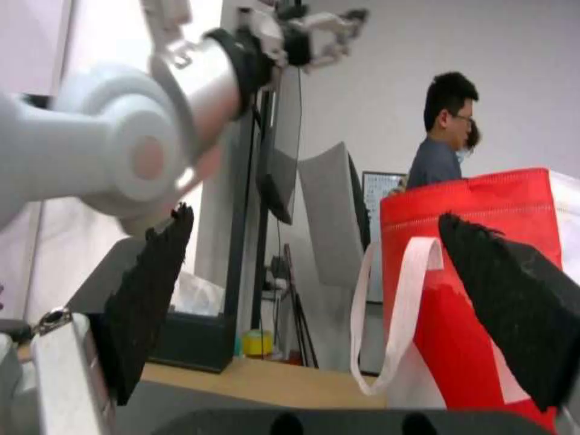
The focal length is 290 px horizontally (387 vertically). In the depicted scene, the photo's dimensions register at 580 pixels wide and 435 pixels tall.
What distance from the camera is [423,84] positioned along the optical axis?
301.0 centimetres

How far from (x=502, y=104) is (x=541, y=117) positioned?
34.4cm

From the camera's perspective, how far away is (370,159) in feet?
9.92

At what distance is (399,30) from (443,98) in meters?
2.15

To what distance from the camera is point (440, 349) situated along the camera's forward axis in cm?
24.6

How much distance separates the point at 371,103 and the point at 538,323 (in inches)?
127.75

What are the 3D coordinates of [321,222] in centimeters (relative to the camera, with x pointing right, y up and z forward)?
(21.9, -1.9, 203.8)

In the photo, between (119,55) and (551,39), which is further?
(551,39)

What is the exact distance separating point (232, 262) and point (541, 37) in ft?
11.72

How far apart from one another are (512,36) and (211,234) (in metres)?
3.45

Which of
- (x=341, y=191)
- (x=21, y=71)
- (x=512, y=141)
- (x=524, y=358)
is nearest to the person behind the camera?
(x=524, y=358)

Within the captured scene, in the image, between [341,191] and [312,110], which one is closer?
[341,191]

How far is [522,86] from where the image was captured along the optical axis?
2852 millimetres

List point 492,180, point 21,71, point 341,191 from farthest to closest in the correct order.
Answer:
point 341,191 > point 21,71 > point 492,180

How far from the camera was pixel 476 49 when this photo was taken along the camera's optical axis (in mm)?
2968

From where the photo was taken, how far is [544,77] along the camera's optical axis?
2.83m

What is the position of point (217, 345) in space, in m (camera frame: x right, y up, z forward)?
(-0.175, -0.229, 0.705)

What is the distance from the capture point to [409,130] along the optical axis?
2.99 meters

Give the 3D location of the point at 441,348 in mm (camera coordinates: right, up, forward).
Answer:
(128, -82, 245)

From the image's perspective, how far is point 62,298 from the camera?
3.079 ft

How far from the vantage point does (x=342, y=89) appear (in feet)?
10.34

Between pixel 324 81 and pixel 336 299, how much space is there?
1.75 m

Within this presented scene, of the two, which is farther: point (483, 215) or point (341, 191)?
point (341, 191)
